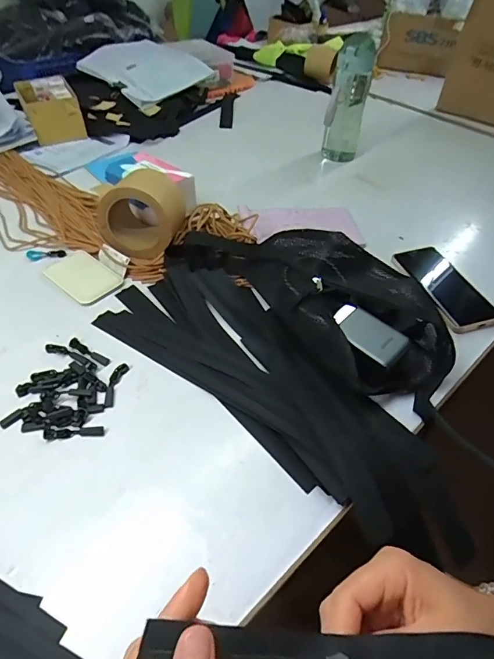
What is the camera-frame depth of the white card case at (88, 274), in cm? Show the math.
Edges: (43, 271), (123, 282)
Physical size parallel to the image plane ≈ 11.1 cm
Size in pixels = sqrt((123 - 43)^2 + (282 - 271)^2) = 81 px
Focal length ≈ 430 px
Distance from the camera = focal length * physical size / size in pixels = 430 * 11.1 / 81 = 58.9 cm
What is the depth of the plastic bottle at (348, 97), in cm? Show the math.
Edges: (362, 32), (334, 162)
Physical size parallel to the image plane ≈ 25.6 cm
Size in pixels = sqrt((362 - 334)^2 + (162 - 32)^2) = 133 px
Distance from the camera = focal length * physical size / size in pixels = 430 * 25.6 / 133 = 82.8 cm
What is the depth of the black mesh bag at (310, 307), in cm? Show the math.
Edges: (184, 238), (435, 416)
Physical size parallel to the image plane ≈ 40.0 cm
Size in pixels = sqrt((435 - 184)^2 + (416 - 238)^2) = 308 px
Distance from the camera = focal length * physical size / size in pixels = 430 * 40.0 / 308 = 55.8 cm
